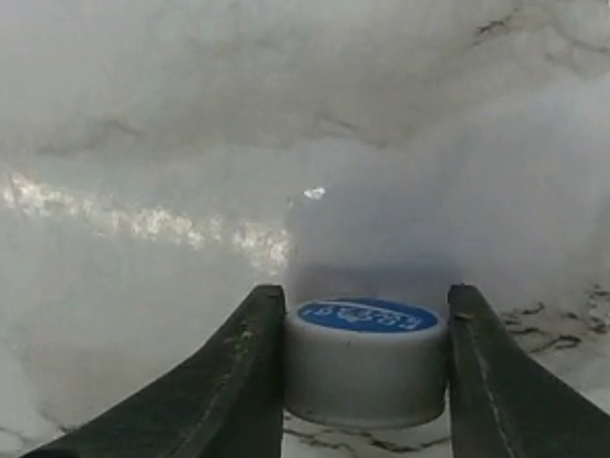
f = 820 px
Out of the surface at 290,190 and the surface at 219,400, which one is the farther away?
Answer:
the surface at 290,190
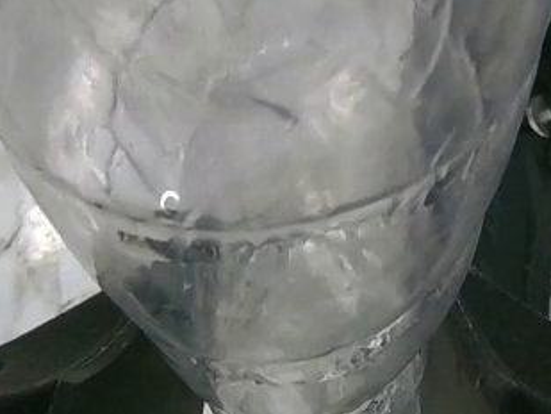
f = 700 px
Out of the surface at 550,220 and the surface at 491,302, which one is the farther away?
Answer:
the surface at 550,220
